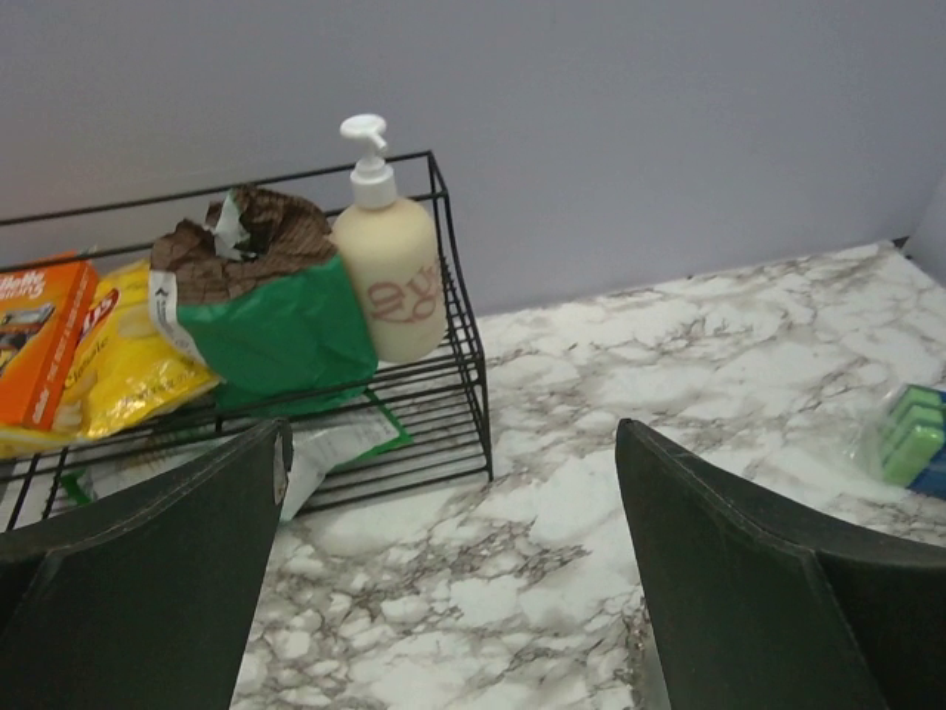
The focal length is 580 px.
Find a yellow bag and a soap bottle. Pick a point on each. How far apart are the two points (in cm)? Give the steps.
Yellow bag: pixel (126, 363), depth: about 42.8 cm
Soap bottle: pixel (388, 274), depth: about 42.0 cm
Offset across the image: about 20.7 cm
Depth offset = 42.8 - 42.0 = 0.8 cm
Total distance = sqrt(offset across the image^2 + depth offset^2) = sqrt(20.7^2 + 0.8^2) = 20.7 cm
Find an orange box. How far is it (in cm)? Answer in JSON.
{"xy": [37, 333], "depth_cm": 46.7}
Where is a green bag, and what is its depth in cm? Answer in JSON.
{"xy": [281, 333], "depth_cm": 39.9}
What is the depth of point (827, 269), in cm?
76.3
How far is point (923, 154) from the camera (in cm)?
71.6
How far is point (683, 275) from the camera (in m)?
0.770
